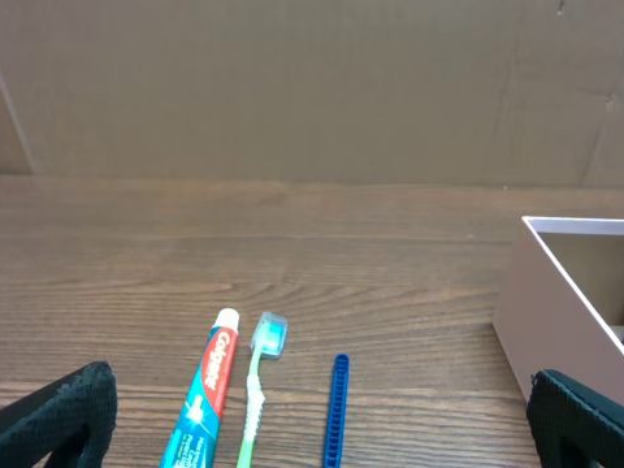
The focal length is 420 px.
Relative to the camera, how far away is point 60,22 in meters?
0.521

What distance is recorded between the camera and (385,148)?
58.9cm

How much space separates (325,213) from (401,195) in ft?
0.391

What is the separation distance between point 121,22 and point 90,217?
24.0cm

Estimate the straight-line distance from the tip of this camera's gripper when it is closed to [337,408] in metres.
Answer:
0.198

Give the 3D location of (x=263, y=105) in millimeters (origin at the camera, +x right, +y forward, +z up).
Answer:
(-64, 565, 170)

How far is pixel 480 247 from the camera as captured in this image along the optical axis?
1.519 feet

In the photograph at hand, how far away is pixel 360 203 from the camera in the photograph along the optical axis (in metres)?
0.560

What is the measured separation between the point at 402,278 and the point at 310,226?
13.8 cm

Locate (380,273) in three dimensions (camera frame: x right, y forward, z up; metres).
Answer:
(0.068, 0.421, -0.040)

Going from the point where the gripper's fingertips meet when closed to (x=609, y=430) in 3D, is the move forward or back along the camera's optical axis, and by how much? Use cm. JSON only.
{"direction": "back", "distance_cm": 2.7}

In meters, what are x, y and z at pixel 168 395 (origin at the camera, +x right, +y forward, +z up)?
(-0.099, 0.294, -0.112)

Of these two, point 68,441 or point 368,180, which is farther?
point 368,180

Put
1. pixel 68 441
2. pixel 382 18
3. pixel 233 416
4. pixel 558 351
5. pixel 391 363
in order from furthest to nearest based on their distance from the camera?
pixel 382 18, pixel 391 363, pixel 233 416, pixel 558 351, pixel 68 441

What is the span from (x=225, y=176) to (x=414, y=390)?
16.77 inches

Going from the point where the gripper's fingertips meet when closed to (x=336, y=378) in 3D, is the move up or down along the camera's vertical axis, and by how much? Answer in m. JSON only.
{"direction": "down", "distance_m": 0.068}

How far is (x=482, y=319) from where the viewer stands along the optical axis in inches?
14.28

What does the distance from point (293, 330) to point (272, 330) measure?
0.024m

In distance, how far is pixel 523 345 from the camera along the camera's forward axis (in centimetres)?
29.6

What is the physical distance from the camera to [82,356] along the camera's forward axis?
1.068ft

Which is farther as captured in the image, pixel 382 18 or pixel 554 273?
pixel 382 18

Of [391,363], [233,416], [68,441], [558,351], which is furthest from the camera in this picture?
[391,363]

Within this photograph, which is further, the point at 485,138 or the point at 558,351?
the point at 485,138

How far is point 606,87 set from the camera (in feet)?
1.760

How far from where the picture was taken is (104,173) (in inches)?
24.63

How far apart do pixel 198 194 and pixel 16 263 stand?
0.730ft

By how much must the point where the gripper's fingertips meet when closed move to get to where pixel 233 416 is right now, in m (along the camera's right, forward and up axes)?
(-0.054, 0.185, -0.087)
